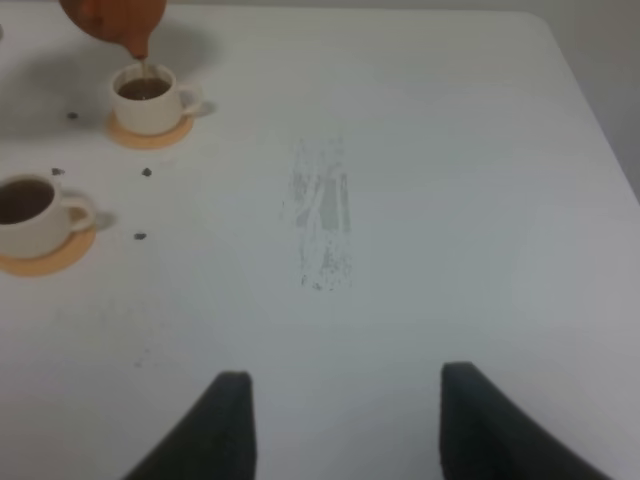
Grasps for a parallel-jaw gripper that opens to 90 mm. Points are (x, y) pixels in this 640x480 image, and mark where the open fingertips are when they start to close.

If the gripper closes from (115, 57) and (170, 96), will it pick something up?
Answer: No

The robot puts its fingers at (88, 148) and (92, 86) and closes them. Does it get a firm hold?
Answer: No

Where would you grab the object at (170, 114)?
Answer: [[106, 95], [177, 132]]

